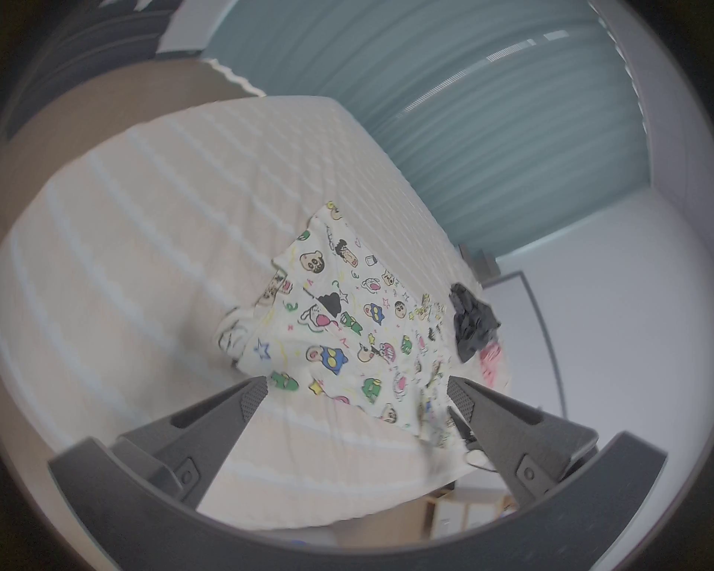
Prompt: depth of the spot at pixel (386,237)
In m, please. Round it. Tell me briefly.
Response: The spot at pixel (386,237) sits 0.56 m from the camera.

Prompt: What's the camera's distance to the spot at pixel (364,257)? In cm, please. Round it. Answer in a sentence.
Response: In this image, the depth of the spot at pixel (364,257) is roughly 42 cm.

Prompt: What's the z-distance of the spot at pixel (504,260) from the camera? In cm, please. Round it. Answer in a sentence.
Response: In this image, the depth of the spot at pixel (504,260) is roughly 170 cm.

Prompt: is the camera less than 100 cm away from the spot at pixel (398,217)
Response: Yes.

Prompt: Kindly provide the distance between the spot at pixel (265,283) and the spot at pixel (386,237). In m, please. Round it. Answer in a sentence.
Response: The actual distance between the spot at pixel (265,283) and the spot at pixel (386,237) is close to 0.41 m.

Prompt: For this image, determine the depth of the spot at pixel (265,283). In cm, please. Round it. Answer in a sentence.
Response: Measured from the camera, the spot at pixel (265,283) is 24 cm away.

